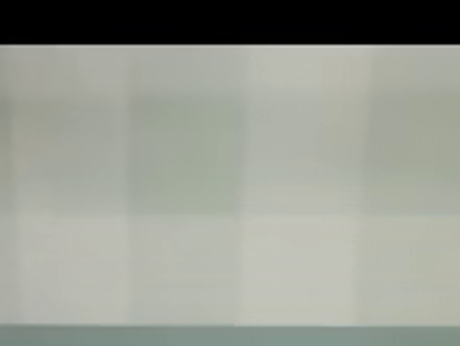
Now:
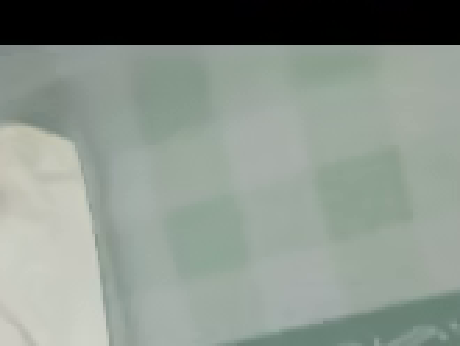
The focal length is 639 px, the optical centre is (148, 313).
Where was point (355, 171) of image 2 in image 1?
out of view
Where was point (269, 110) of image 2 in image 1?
out of view
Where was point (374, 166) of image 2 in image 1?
out of view
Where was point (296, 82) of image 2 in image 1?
out of view
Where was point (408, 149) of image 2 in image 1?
out of view
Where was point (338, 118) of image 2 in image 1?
out of view
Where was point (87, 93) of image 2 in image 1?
out of view
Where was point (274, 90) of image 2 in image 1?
out of view
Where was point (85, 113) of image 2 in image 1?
out of view
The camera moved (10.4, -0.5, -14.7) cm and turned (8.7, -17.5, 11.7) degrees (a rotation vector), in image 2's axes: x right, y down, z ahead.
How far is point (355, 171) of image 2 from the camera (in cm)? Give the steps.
Same point in image 1: out of view, so can't triangulate
Estimated depth: about 33.7 cm
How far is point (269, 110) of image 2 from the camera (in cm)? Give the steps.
Same point in image 1: out of view, so can't triangulate
Estimated depth: about 34.5 cm
